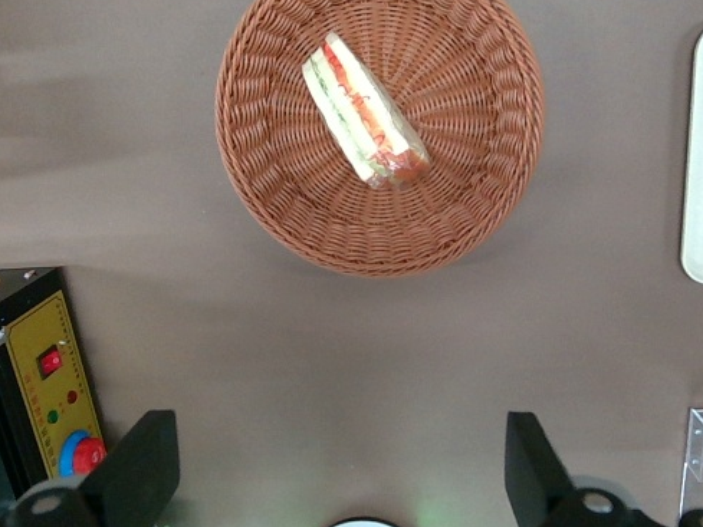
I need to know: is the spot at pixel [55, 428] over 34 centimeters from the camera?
Yes.
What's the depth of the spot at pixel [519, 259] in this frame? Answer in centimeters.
57.8
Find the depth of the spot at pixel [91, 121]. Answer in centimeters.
57.2
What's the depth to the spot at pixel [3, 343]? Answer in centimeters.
53.8
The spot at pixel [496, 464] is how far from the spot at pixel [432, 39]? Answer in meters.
0.492
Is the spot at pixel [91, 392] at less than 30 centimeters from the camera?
No.
